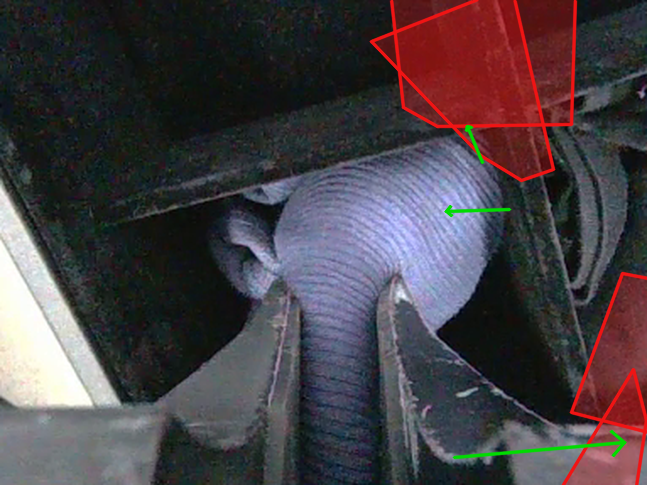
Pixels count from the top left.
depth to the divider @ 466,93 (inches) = 5.1
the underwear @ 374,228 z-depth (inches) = 5.2
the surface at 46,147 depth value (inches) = 4.8
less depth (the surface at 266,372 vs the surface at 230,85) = surface at 266,372
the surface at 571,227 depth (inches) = 5.7
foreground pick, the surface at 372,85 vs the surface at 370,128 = surface at 370,128
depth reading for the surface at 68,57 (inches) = 5.5
